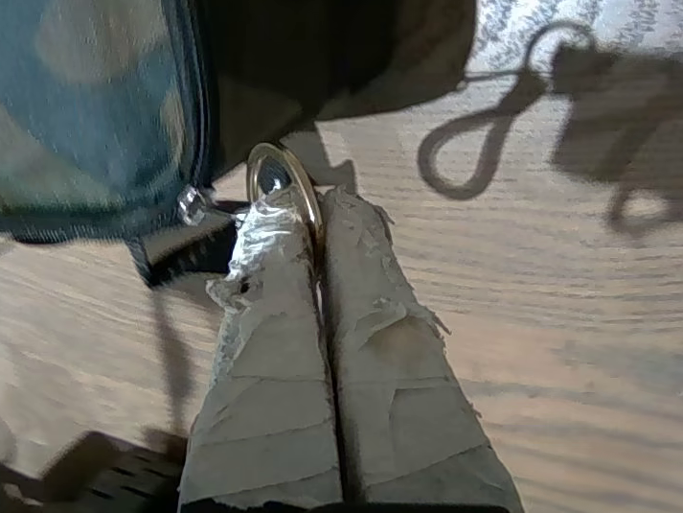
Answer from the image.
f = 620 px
Tell me the distance between pixel (519, 183) and pixel (567, 15).
a: 78 millimetres
b: 47 millimetres
a

What's the depth to pixel (627, 406)?
a: 349 millimetres
b: 697 millimetres
c: 175 millimetres
d: 88 millimetres
a

Distance between pixel (627, 406) and pixel (486, 265) please
a: 33 millimetres
b: 59 millimetres
c: 190 millimetres
d: 106 millimetres
d

How far away from the viewer does pixel (486, 265) sit?
a: 340 millimetres
b: 183 millimetres
a

